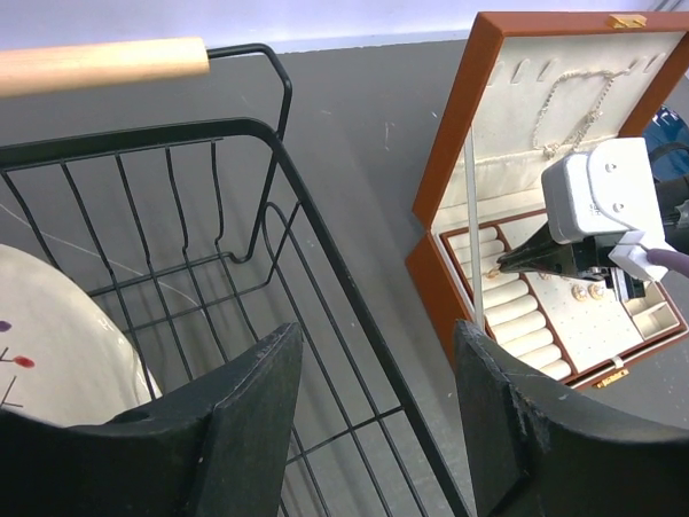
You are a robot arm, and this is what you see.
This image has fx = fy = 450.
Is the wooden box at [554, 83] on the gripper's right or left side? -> The wooden box at [554, 83]? right.
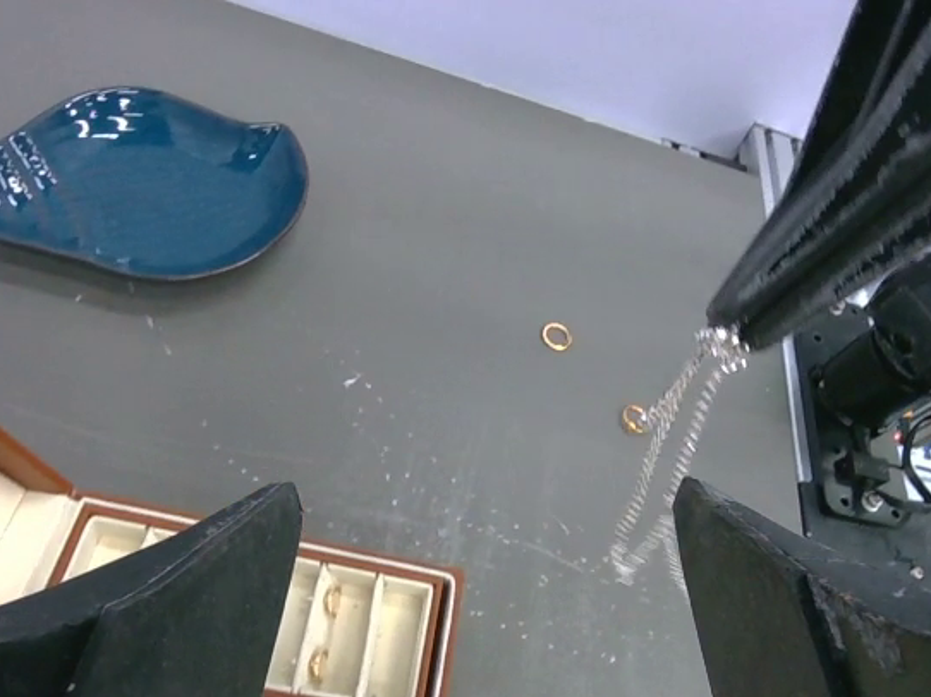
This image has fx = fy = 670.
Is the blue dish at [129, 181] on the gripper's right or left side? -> The blue dish at [129, 181]? left.
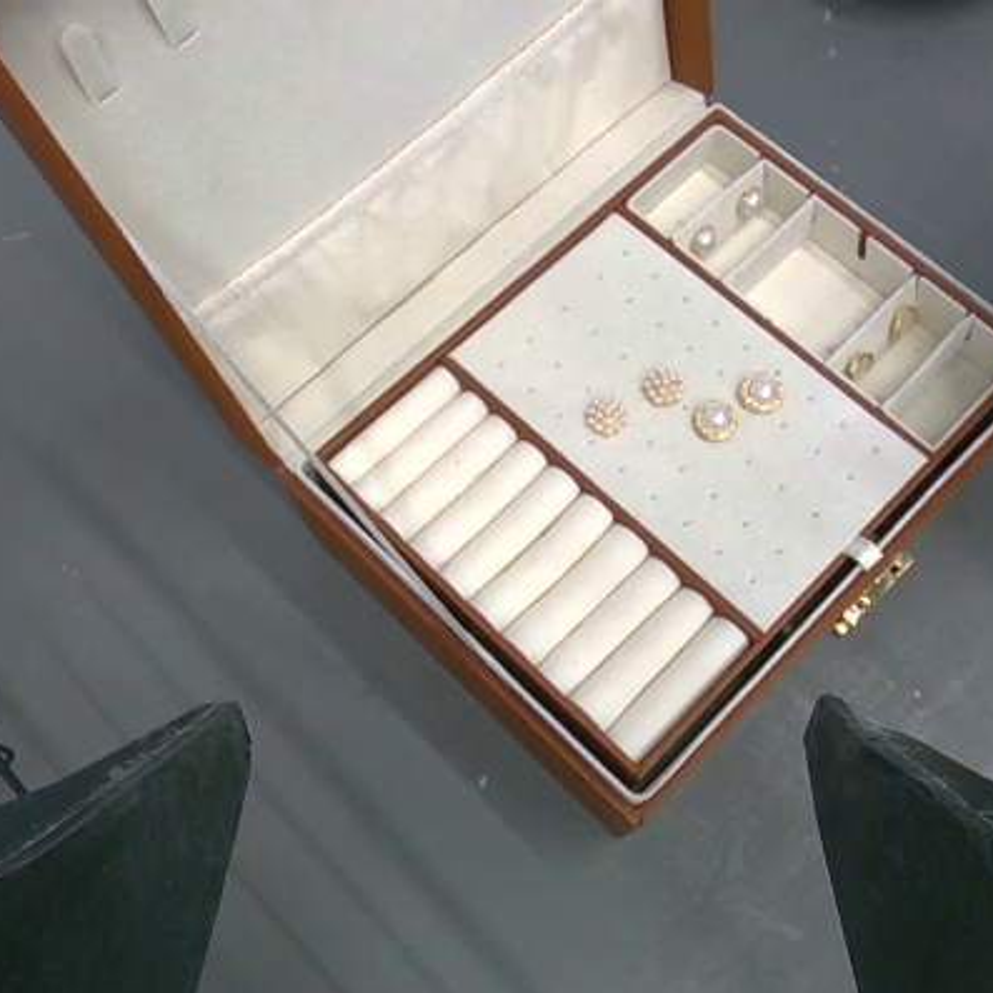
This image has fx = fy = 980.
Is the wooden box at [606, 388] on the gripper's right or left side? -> The wooden box at [606, 388]? right.
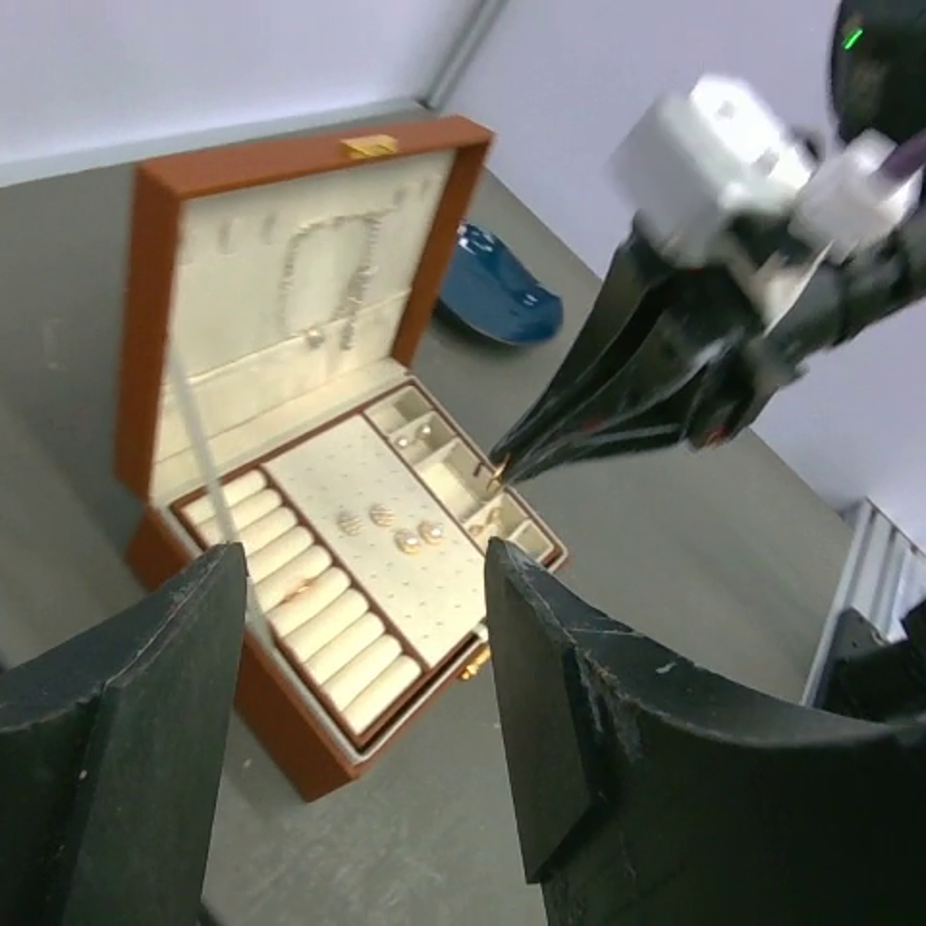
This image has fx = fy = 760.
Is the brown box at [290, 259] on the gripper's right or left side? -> The brown box at [290, 259]? left.
